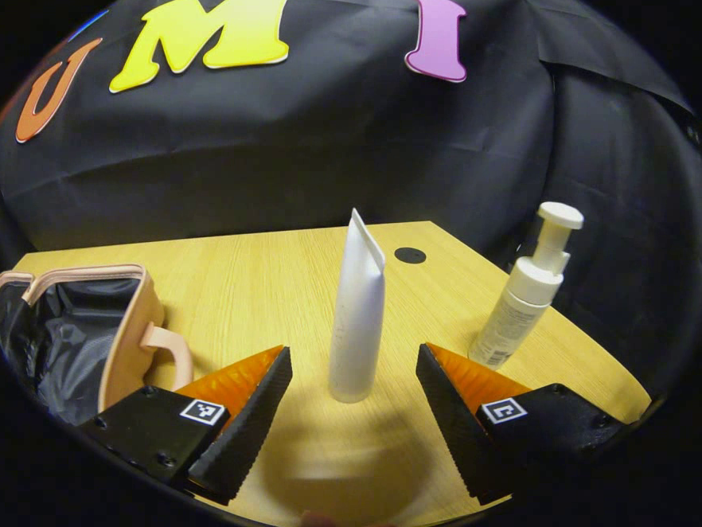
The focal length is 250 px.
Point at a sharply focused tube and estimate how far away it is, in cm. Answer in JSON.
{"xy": [356, 313], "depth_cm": 12.8}
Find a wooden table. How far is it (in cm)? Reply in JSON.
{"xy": [266, 289], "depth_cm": 30.0}
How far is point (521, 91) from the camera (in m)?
0.428
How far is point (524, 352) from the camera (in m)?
0.215
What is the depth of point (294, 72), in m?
0.304
